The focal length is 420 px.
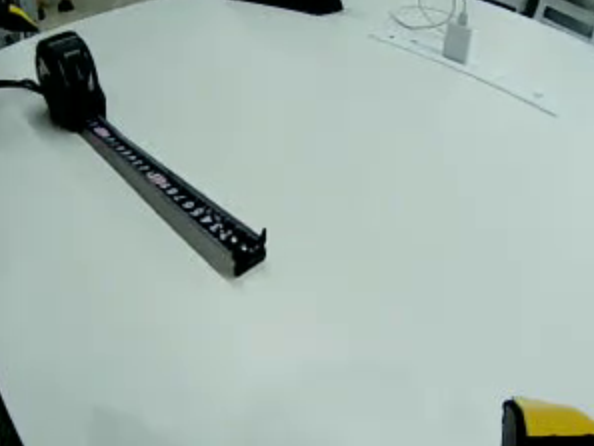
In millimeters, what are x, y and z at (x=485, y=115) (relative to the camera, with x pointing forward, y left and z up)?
(428, -211, 116)

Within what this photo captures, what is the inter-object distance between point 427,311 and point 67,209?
0.254m

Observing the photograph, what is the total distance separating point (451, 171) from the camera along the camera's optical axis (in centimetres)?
34.2

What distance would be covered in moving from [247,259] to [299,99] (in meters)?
0.229

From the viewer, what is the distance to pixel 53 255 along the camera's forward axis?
0.244 metres

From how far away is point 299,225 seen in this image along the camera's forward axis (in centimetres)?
28.2

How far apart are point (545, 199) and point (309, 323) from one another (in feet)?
0.802

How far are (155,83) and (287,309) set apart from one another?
1.063 ft

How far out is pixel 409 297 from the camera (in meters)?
0.245

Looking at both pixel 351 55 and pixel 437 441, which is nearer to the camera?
pixel 437 441

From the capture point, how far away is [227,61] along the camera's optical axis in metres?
0.488

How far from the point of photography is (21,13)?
0.362 meters

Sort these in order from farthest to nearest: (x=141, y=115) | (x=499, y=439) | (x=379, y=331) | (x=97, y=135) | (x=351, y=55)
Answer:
(x=351, y=55)
(x=141, y=115)
(x=97, y=135)
(x=379, y=331)
(x=499, y=439)

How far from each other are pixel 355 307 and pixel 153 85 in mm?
338

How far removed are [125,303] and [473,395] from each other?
198 millimetres

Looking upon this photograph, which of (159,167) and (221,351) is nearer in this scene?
(221,351)

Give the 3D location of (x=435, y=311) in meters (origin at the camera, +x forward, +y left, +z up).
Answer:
(0.238, -0.082, -0.052)

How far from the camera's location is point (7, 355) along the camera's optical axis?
0.187 metres

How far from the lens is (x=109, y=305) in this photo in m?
0.222

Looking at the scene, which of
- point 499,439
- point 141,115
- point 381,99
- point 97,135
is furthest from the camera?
point 381,99

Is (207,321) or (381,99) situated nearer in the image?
(207,321)

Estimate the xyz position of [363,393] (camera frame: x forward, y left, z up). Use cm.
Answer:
(19.8, -3.5, -8.4)

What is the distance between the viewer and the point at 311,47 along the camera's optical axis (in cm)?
53.5
